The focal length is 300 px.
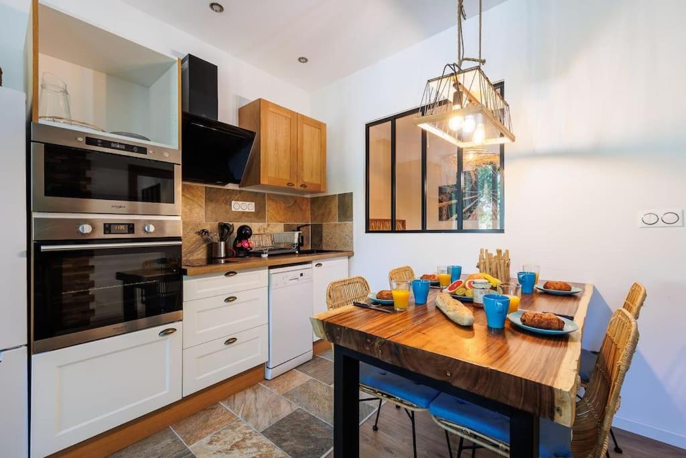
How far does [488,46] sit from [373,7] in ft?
3.15

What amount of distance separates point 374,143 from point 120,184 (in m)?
2.34

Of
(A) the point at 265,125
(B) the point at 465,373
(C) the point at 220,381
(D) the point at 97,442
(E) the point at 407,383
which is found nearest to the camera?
(B) the point at 465,373

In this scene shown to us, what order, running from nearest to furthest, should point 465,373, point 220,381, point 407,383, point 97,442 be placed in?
point 465,373, point 407,383, point 97,442, point 220,381

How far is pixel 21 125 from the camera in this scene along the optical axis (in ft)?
4.52

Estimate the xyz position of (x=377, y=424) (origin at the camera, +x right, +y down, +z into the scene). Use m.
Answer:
(0.22, 1.21, 1.86)

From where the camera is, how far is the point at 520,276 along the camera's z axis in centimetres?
171

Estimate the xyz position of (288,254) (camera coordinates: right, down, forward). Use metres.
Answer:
(-0.54, 0.25, 2.95)

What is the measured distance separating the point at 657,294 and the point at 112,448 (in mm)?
3235

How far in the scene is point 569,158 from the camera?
2.03 metres

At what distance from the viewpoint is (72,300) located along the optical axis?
153 centimetres

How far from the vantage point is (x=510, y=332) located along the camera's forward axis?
3.42 ft

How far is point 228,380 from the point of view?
7.25 feet

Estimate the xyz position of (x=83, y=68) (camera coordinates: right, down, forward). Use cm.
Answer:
(-175, -108, 202)

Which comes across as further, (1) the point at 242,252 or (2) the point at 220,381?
(1) the point at 242,252

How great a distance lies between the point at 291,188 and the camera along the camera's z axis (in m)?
3.09

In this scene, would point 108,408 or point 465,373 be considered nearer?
point 465,373

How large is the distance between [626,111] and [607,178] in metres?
0.41

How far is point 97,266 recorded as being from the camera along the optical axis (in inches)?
63.6

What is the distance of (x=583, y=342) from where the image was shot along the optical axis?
204 centimetres

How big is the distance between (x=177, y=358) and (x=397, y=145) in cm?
267

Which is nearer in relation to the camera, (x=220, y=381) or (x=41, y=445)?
(x=41, y=445)

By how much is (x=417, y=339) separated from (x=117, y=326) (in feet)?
5.44
